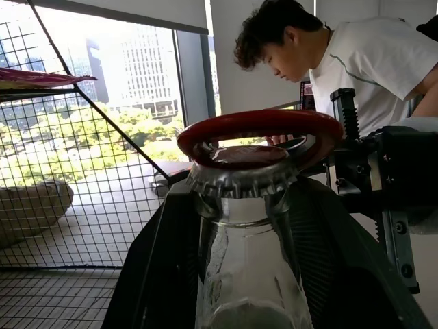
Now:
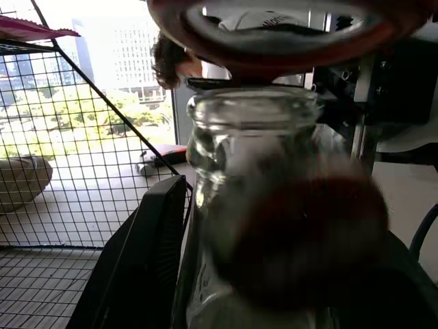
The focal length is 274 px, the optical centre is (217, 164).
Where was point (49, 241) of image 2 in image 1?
[73, 262]
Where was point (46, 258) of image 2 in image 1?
[71, 278]
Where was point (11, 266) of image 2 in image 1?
[40, 286]
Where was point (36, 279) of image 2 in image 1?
[62, 298]
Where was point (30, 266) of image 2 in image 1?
[56, 286]
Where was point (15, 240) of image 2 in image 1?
[42, 262]
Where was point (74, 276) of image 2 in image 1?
[97, 294]
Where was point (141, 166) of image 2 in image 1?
[154, 185]
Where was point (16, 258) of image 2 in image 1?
[43, 278]
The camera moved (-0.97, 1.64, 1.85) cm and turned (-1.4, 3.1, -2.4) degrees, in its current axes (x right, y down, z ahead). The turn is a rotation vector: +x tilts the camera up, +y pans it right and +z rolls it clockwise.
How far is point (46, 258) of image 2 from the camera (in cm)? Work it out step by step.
Same point in image 1: (71, 278)
Lens distortion: small
Corrected for the turn = (71, 278) rotated by (1.4, -3.1, 2.4) degrees = (48, 267)
Shift in y = 267 − 258 = 9 px, too small to triangulate
Depth ≈ 27.2 cm
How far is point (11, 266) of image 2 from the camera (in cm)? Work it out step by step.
Same point in image 1: (40, 286)
Lens distortion: small
Corrected for the turn = (40, 286) rotated by (1.4, -3.1, 2.4) degrees = (15, 275)
Shift in y = 275 − 266 = 9 px, too small to triangulate
Depth ≈ 26.4 cm
